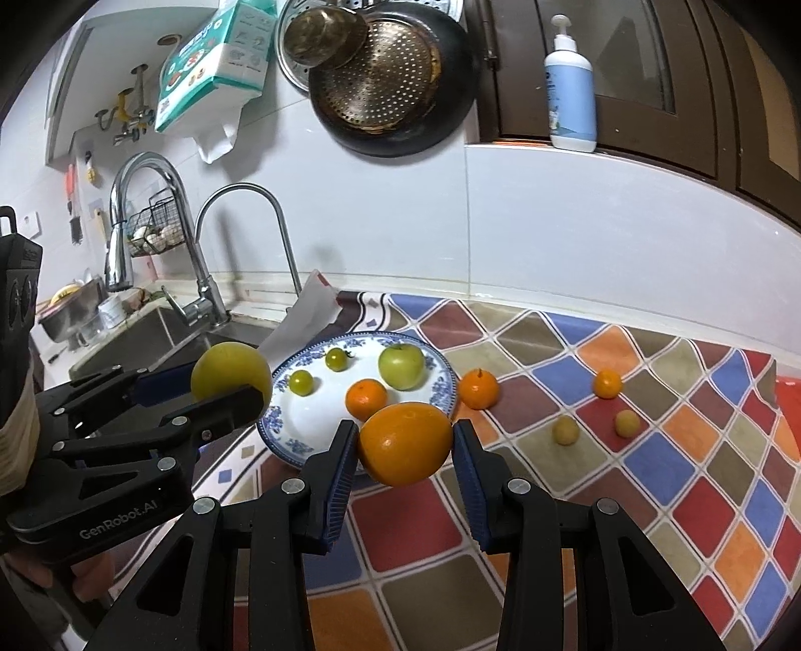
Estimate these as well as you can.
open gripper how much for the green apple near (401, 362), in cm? 4.7 cm
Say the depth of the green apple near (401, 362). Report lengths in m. 0.313 m
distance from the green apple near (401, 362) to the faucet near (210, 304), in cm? 45.9 cm
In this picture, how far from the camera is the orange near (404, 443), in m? 0.106 m
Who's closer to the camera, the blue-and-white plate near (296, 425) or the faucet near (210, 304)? the blue-and-white plate
